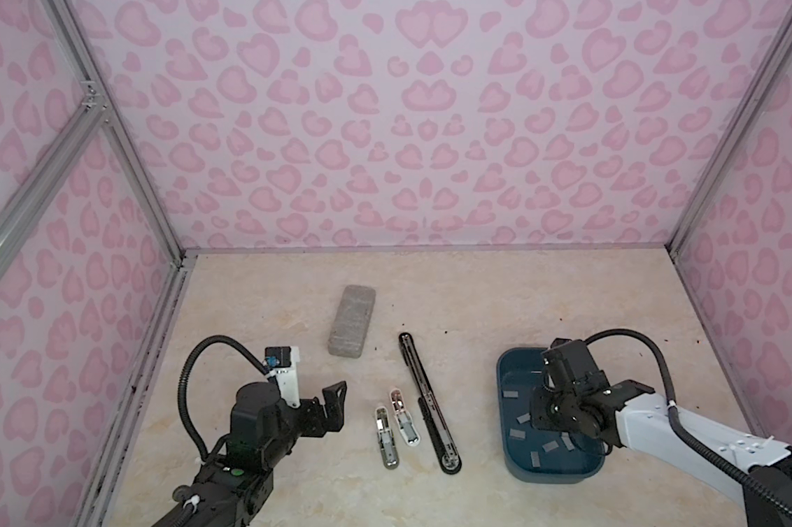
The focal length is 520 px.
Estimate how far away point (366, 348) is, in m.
1.06
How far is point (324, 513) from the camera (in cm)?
85.3
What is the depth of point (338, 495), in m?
0.88
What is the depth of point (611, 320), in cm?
110.6
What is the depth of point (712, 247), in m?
1.15
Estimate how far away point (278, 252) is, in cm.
124.7
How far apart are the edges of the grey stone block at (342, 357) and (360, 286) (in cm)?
17.2
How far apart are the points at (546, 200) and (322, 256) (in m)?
0.53
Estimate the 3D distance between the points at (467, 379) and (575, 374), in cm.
32.6
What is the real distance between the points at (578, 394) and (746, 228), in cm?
61.4
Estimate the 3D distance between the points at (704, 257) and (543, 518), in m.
0.72
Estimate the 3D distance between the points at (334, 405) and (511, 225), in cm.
66.3
